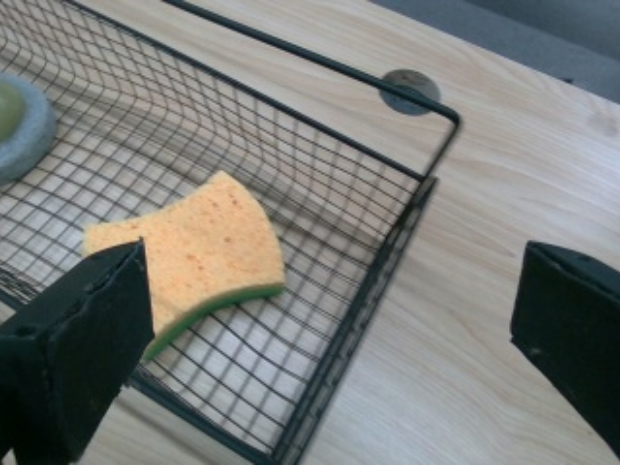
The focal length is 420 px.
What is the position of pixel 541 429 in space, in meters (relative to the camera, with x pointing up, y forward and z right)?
(-0.105, 0.228, 0.123)

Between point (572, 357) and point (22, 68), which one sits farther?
point (22, 68)

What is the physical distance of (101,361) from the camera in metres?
0.071

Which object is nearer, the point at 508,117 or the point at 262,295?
the point at 262,295

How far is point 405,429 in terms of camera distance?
221mm

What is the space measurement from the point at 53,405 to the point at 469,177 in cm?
29.2

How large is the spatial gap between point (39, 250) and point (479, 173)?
29.3cm

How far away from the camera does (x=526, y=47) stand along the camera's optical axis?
1.265 m

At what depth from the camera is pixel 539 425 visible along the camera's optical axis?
0.228 meters

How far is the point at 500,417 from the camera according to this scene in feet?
0.748

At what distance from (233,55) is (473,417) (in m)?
0.304

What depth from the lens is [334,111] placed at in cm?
31.8

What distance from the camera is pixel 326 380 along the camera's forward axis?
0.738ft

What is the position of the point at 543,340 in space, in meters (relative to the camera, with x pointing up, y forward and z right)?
(-0.021, 0.085, 0.046)

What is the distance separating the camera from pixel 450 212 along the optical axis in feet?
0.939

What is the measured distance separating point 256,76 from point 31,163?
17.0 cm

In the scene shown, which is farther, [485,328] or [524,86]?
[524,86]
